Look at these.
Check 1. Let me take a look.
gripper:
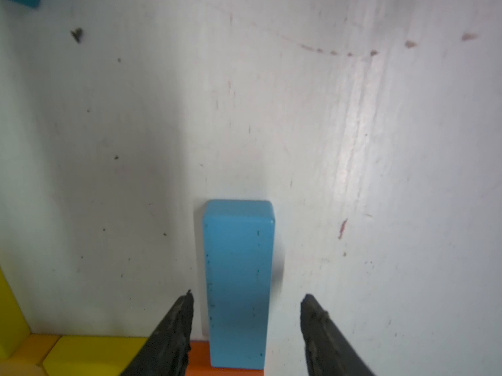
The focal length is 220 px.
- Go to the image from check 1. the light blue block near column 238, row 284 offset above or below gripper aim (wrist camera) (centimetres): 0.5 up
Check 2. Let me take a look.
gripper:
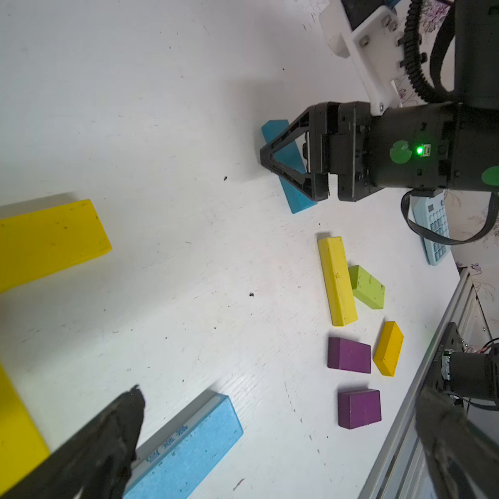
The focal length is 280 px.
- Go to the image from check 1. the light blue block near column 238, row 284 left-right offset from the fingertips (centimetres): 0.4 to the left
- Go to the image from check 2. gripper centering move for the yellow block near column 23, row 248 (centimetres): 12.4 to the left; 2.5 up
